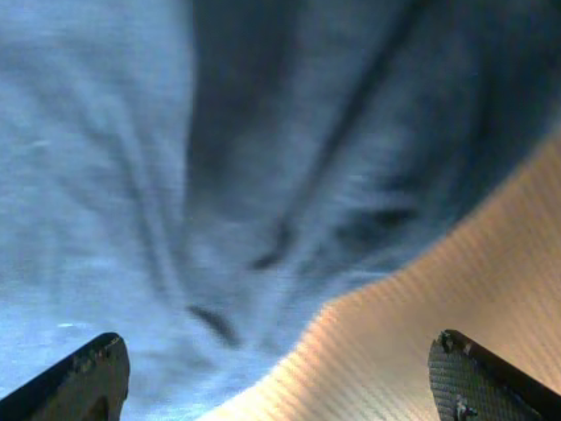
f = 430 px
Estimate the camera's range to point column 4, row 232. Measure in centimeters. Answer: 15.2 cm
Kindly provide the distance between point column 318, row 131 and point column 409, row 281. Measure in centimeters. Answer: 8.2 cm
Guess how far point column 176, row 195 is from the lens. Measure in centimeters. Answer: 14.4 cm
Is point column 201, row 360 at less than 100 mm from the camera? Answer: no
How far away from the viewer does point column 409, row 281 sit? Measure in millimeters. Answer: 174 mm
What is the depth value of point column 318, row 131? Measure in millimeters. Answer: 127 mm
